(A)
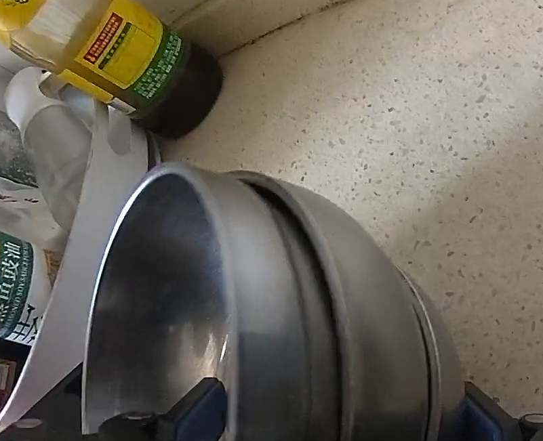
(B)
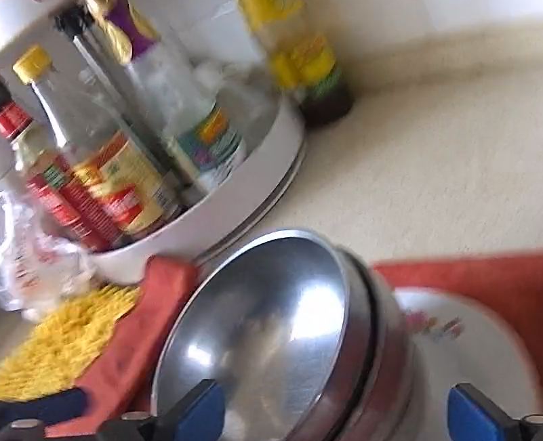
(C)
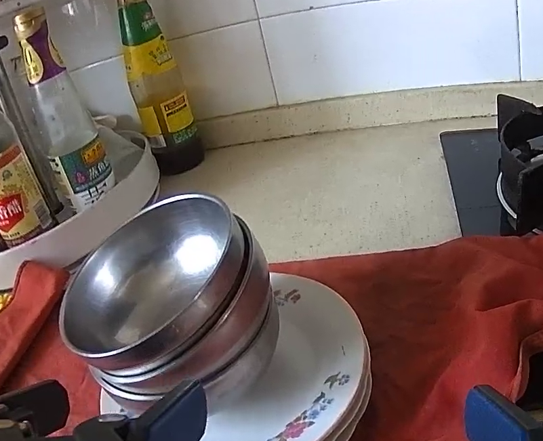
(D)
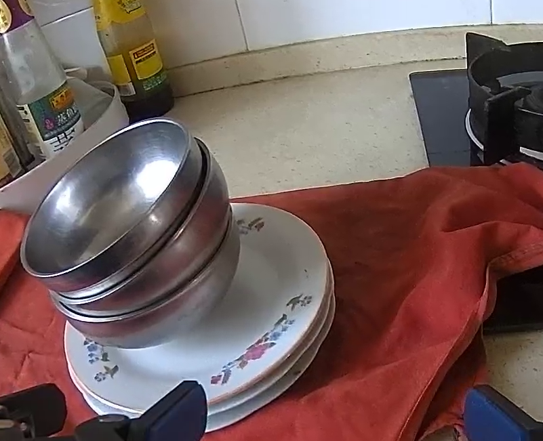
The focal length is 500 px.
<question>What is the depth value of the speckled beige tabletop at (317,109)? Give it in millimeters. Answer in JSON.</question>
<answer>{"estimate_mm": 563}</answer>
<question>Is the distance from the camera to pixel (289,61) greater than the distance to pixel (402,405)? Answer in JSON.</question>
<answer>{"estimate": true}</answer>
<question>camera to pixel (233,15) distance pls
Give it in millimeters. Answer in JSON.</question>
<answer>{"estimate_mm": 641}</answer>
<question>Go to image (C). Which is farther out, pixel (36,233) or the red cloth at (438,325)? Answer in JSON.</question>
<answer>{"estimate": "pixel (36,233)"}</answer>
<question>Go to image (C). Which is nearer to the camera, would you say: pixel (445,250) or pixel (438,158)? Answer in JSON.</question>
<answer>{"estimate": "pixel (445,250)"}</answer>
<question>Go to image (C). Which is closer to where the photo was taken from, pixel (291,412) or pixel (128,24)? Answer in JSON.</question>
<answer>{"estimate": "pixel (291,412)"}</answer>
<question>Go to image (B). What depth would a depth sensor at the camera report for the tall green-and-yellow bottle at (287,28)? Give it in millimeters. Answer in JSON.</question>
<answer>{"estimate_mm": 516}</answer>
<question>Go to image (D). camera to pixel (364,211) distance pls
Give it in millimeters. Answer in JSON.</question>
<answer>{"estimate_mm": 381}</answer>
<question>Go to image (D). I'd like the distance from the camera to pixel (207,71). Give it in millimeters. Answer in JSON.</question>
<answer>{"estimate_mm": 680}</answer>
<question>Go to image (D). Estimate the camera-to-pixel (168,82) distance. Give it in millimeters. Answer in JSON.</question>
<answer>{"estimate_mm": 664}</answer>
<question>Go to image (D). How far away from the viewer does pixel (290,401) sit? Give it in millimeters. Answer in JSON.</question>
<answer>{"estimate_mm": 248}</answer>
